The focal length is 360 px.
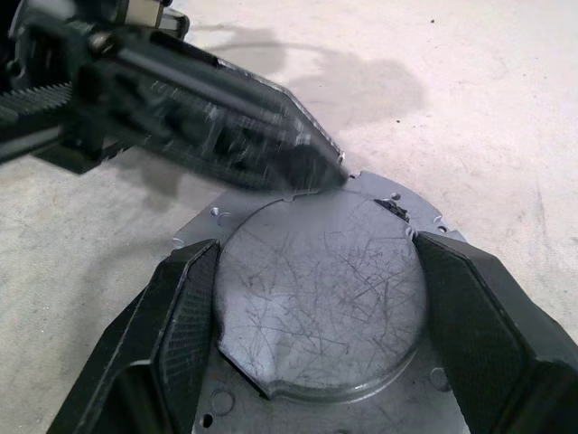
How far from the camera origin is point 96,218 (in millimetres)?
141

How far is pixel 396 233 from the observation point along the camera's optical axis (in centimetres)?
10.1

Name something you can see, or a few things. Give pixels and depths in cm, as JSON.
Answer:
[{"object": "motor housing", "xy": [320, 289], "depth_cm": 9.1}]

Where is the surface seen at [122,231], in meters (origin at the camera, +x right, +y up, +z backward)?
(-0.062, -0.006, -0.137)

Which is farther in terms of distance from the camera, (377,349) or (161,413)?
(377,349)

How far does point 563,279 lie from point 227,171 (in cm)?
12.0

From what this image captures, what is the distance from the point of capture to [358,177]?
0.117m

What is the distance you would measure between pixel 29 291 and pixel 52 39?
85 mm

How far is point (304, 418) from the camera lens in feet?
0.255

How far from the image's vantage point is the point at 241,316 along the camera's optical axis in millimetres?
88

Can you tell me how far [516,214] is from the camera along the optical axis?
138 mm

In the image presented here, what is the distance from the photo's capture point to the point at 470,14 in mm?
223

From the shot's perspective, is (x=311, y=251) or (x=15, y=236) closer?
(x=311, y=251)

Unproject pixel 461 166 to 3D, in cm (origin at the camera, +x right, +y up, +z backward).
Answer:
(7.7, 2.2, -15.3)

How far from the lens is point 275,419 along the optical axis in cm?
7.8

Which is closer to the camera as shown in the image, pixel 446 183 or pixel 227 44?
pixel 446 183

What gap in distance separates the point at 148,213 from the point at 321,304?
0.086 meters

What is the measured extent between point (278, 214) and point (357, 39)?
0.156 metres
